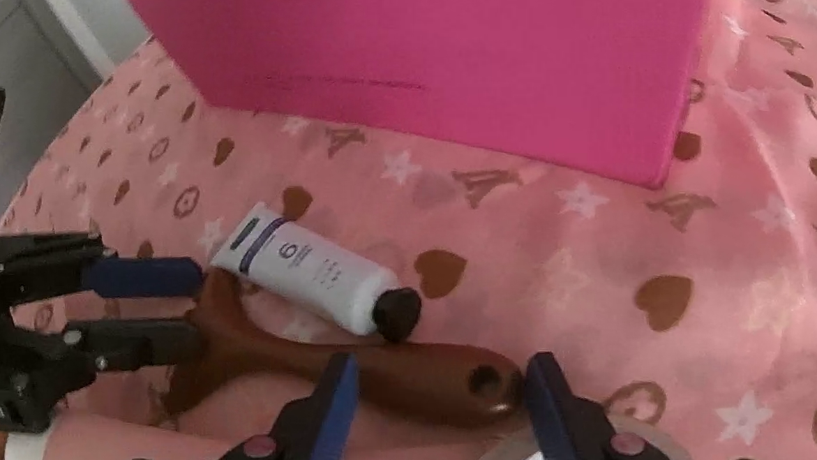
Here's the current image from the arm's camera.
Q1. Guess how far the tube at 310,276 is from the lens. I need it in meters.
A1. I'd say 0.140m.

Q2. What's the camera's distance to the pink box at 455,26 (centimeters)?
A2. It's 12.4cm away.

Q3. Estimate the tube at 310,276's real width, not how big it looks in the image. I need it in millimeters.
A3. That'd be about 24mm.

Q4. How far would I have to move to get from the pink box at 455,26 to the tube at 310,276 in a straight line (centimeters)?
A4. roughly 9.5cm

